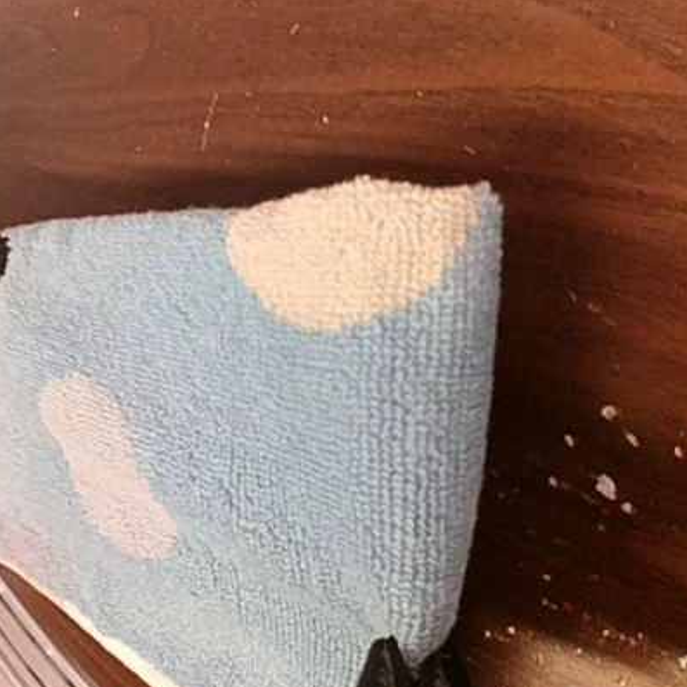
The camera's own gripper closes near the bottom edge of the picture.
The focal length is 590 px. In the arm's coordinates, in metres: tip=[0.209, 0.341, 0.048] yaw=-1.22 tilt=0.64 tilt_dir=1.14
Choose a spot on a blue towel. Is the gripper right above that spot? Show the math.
Blue towel: pixel (203, 417)
Spot straight below the gripper: (493, 590)
Error right in the picture ≈ -0.038 m
Error up in the picture ≈ 0.043 m
Picture right, in the arm's axes = (cos(yaw), sin(yaw)) = (cos(-1.22), sin(-1.22)) = (0.344, -0.939)
Picture up, in the arm's axes = (-sin(yaw), cos(yaw)) = (0.939, 0.344)
Move = error right × picture right + error up × picture up = -0.038 × (0.344, -0.939) + 0.043 × (0.939, 0.344) = (0.027, 0.050) m
Goal = tip + move = (0.209, 0.341) + (0.027, 0.050) = (0.236, 0.391) m
Distance to move = √(0.027² + 0.050²) = 0.057 m
Lined up (within 0.02 m)? 0.057 ≥ 0.02, so no
